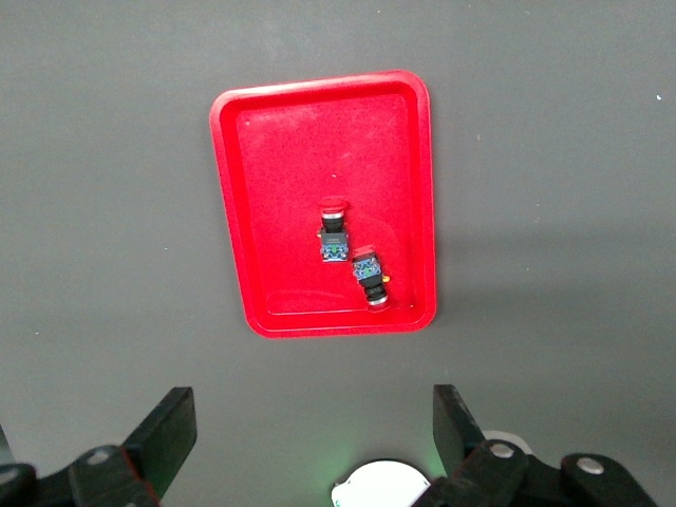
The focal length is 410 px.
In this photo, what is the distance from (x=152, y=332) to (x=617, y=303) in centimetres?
67.5

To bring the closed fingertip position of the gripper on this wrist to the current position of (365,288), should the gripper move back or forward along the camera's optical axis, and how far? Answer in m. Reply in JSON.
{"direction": "forward", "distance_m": 0.389}

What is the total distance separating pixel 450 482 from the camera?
87mm

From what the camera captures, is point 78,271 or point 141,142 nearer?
point 141,142

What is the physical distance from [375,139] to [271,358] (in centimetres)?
35.6

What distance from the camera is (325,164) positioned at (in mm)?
530

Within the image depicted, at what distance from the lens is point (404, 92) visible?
0.486m

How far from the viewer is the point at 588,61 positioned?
0.469 metres

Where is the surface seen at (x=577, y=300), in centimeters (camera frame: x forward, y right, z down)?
(55.6, 32.3, 5.8)

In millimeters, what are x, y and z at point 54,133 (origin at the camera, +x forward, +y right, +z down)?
(549, -388, -168)

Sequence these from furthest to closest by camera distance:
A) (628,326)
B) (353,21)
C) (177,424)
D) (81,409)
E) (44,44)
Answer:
(81,409) > (628,326) > (44,44) > (353,21) > (177,424)

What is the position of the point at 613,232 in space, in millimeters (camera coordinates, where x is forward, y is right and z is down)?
(525, 352, -33)

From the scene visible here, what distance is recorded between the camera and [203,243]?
579 mm

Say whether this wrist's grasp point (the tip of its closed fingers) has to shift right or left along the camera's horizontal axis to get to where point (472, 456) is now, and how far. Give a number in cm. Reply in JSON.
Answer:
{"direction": "right", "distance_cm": 4.4}

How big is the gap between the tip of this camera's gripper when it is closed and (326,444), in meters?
0.559

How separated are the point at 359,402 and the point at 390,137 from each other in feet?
1.308

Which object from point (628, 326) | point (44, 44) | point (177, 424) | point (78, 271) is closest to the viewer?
point (177, 424)

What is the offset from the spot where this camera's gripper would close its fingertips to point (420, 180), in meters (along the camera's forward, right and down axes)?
(0.342, 0.109, -0.159)

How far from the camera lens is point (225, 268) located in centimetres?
58.8

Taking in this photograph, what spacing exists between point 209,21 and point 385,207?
31.2 centimetres

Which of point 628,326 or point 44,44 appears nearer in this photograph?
point 44,44

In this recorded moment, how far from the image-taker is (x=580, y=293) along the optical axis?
55.3 cm

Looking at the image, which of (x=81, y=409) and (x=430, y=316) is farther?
(x=81, y=409)

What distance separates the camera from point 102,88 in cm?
52.5

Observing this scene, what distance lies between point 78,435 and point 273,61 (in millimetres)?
700

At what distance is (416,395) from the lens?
62.5cm

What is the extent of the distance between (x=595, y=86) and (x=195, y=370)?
2.205ft
